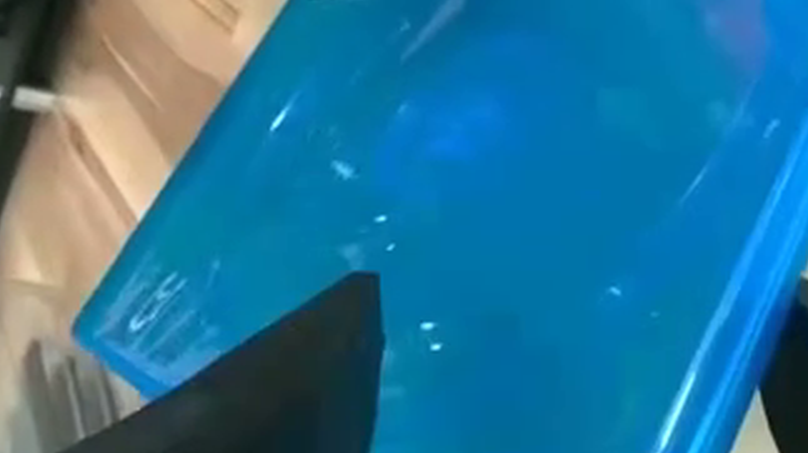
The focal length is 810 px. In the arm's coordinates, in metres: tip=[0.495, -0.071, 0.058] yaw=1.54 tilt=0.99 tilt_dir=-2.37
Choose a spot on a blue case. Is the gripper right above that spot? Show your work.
Blue case: pixel (539, 131)
Spot straight below the gripper: (600, 300)
Offset right in the image ≈ -0.021 m
Offset up in the image ≈ 0.031 m
Image right, in the arm's axes = (cos(yaw), sin(yaw)) = (cos(1.54), sin(1.54)) = (0.031, 1.000)
Image up, in the arm's axes = (-sin(yaw), cos(yaw)) = (-1.000, 0.031)
Move = offset right × image right + offset up × image up = -0.021 × (0.031, 1.000) + 0.031 × (-1.000, 0.031) = (-0.032, -0.020) m
New position = tip + move = (0.495, -0.071) + (-0.032, -0.020) = (0.463, -0.091) m
Length of the move = √((-0.032)² + (-0.020)²) = 0.038 m
Lined up (within 0.02 m)? 0.038 ≥ 0.02, so no
